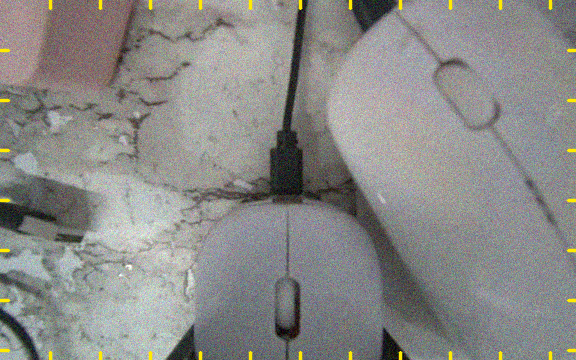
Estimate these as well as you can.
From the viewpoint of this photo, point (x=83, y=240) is 89 millimeters away.
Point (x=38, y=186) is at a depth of 86 millimeters.
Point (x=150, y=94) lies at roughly 80 millimeters from the camera.
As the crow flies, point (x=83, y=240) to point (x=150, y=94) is 56 millimeters.
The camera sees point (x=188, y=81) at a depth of 79 millimeters.
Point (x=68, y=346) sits 98 millimeters from the camera.
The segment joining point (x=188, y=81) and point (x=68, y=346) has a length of 111 millimeters.
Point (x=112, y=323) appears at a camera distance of 96 millimeters.
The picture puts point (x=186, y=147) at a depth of 83 millimeters.
